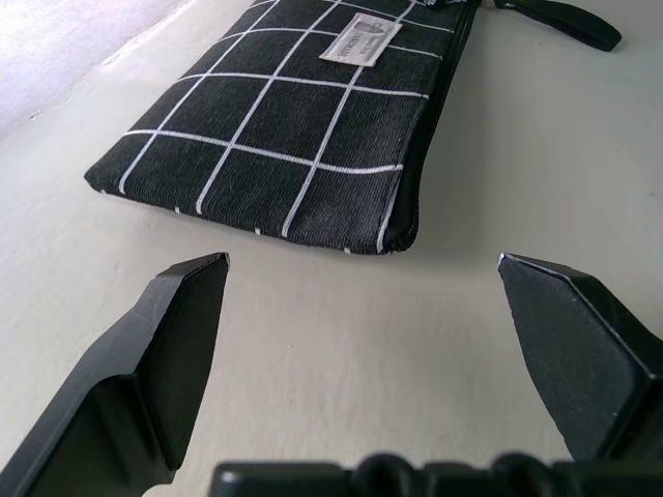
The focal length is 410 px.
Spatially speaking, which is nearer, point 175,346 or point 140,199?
point 175,346

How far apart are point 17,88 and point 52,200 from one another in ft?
0.330

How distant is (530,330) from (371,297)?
64 mm

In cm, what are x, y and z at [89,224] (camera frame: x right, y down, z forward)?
(-10.3, -1.0, 17.1)

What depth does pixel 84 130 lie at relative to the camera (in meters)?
0.205

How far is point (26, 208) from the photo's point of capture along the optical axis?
0.178 metres

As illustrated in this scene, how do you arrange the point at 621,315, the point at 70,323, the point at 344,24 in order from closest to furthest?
the point at 621,315 → the point at 70,323 → the point at 344,24

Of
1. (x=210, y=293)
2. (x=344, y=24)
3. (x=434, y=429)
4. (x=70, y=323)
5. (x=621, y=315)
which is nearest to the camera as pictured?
(x=621, y=315)

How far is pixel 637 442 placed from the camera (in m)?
0.063

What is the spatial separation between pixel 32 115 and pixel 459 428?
9.91 inches

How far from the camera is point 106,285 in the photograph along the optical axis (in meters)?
0.153

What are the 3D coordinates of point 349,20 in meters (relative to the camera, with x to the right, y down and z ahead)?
(0.009, -0.119, 0.211)

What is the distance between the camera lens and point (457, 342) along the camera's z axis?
0.135 m

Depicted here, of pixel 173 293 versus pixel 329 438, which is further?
pixel 329 438

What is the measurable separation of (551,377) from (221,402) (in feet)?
0.313

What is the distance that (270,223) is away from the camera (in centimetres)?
14.3

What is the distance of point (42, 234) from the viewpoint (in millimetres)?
170

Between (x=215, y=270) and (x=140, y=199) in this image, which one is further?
(x=140, y=199)

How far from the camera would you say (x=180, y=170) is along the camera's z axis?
0.157 m

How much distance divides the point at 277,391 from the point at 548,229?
117mm

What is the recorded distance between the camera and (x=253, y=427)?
0.408ft

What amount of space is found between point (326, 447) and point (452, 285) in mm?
69

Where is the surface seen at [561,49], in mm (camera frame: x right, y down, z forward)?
(125, -109, 221)
